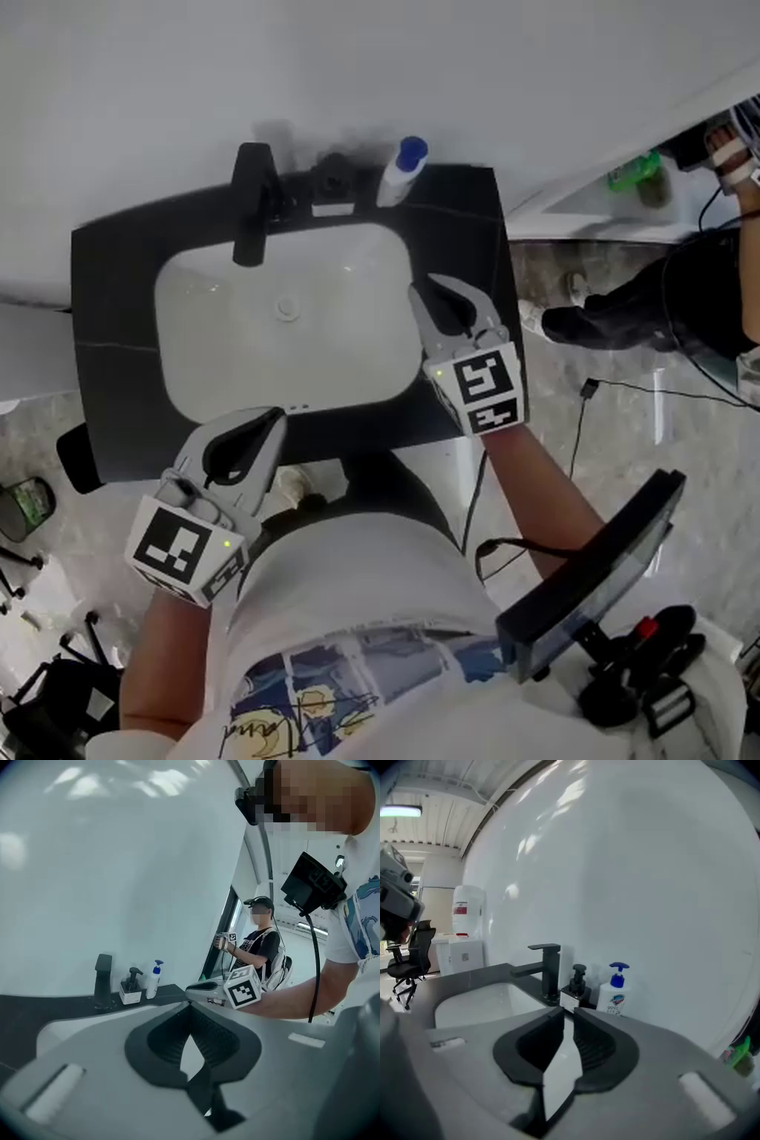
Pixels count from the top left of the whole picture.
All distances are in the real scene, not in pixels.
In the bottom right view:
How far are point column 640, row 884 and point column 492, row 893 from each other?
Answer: 915 mm.
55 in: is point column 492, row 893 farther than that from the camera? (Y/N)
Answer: N.
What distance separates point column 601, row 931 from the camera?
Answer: 316 mm.
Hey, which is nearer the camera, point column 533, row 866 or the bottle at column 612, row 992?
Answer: The bottle at column 612, row 992.
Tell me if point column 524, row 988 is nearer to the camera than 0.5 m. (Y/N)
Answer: Y.
